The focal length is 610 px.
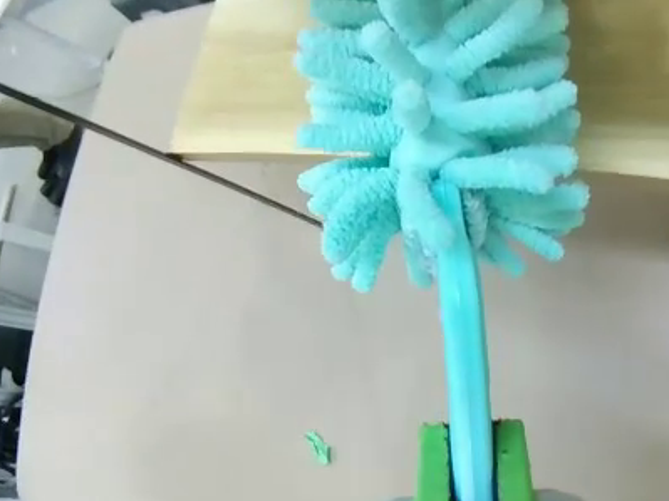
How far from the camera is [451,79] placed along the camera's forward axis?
0.13m

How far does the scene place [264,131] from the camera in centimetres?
25.1

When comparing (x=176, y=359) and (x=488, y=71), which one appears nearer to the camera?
(x=488, y=71)

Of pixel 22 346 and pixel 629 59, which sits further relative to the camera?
pixel 22 346

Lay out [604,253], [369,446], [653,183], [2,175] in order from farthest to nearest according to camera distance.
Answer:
1. [2,175]
2. [369,446]
3. [604,253]
4. [653,183]

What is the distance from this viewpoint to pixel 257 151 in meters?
0.25

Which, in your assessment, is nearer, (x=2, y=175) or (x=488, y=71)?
(x=488, y=71)

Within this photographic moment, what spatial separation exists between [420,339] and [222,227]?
0.653 feet

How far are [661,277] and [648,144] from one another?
159mm

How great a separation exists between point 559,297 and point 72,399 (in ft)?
1.56

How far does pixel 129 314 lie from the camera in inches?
20.98

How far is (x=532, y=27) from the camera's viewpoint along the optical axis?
130mm

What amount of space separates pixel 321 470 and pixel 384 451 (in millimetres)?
51

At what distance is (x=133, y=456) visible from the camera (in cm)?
49.7

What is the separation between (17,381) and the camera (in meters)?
1.84

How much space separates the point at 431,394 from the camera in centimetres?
35.1

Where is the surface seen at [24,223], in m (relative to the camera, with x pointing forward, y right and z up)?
(2.438, -1.354, 0.136)

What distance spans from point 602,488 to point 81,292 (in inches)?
20.07

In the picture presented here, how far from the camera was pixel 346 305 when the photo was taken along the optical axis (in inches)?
15.73

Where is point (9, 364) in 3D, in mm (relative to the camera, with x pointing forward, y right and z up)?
(1858, -1115, -363)

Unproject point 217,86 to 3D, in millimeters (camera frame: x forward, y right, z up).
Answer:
(277, -56, 77)

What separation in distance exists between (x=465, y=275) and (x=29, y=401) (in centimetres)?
63.9

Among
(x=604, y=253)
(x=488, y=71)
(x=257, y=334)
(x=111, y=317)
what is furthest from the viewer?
(x=111, y=317)
